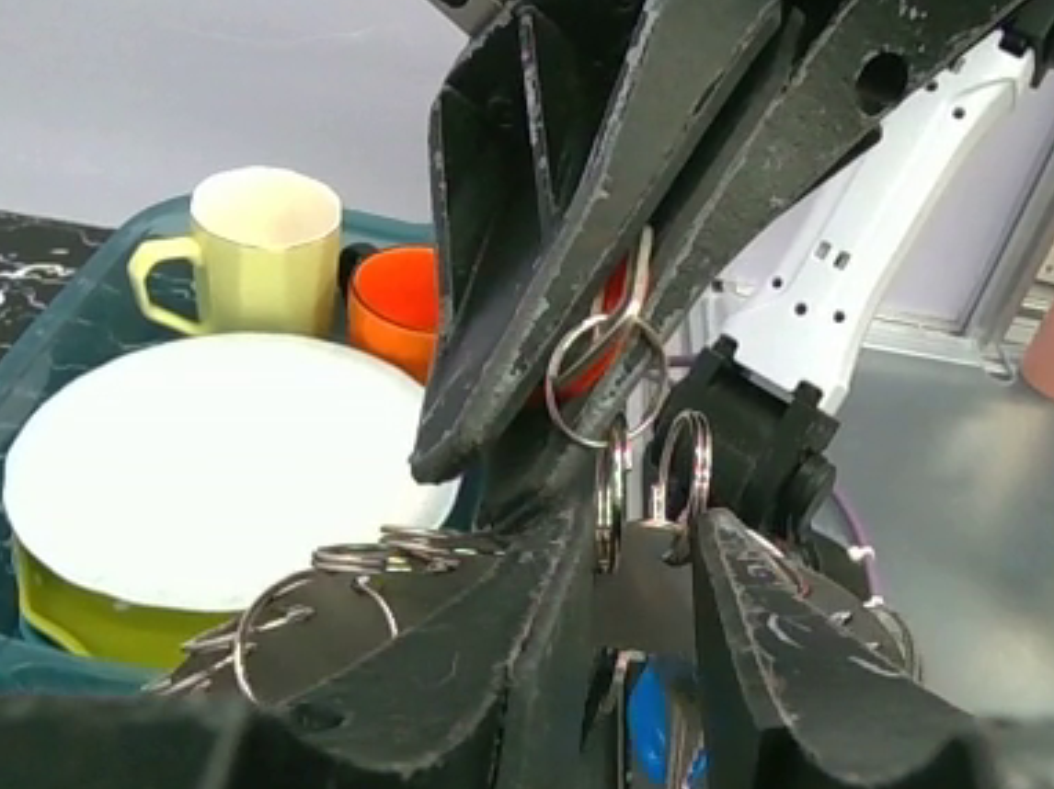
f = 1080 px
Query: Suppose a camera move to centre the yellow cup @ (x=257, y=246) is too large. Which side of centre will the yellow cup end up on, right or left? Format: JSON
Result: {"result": "right"}
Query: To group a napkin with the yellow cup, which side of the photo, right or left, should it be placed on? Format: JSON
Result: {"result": "left"}
